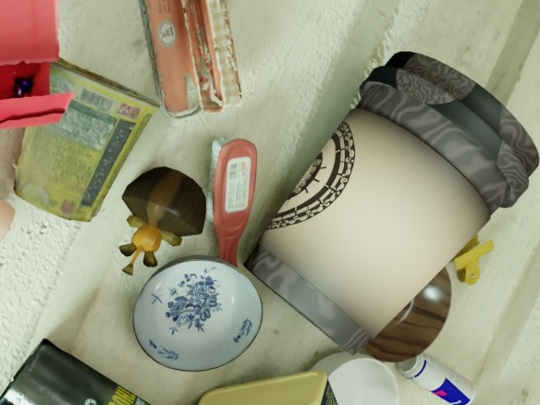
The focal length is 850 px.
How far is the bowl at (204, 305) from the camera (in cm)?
75.3
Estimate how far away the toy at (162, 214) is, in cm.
72.0
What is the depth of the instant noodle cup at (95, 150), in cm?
66.3
